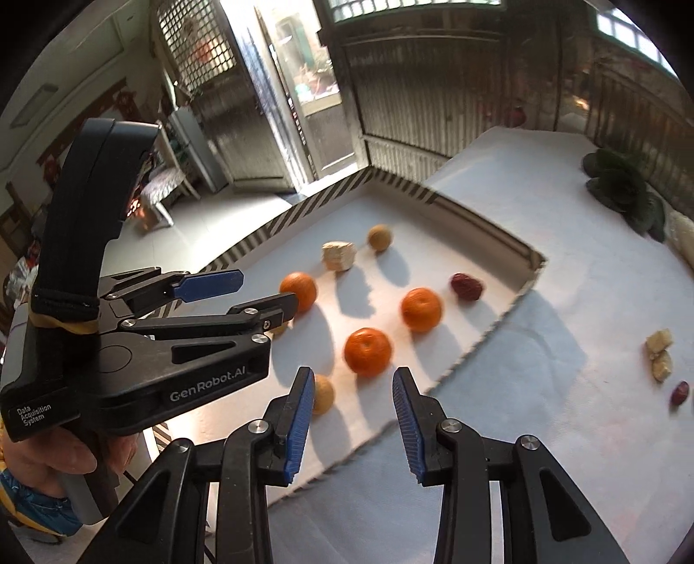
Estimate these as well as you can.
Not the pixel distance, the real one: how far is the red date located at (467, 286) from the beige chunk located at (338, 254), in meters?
0.109 m
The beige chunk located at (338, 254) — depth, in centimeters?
22.6 cm
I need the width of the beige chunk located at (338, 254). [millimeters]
29 mm
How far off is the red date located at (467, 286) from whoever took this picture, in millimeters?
191 mm
